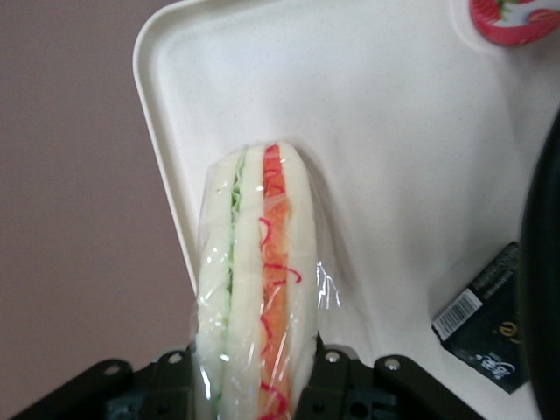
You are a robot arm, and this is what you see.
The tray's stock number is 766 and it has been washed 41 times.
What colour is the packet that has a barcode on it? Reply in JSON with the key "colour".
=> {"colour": "black"}
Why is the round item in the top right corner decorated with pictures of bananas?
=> It isn't; the round item in the top right corner shows strawberries.
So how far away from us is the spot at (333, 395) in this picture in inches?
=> Close to 3.2 inches.
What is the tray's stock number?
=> The tray's stock number is 766.
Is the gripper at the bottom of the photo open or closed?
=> Open, around the wrapped food
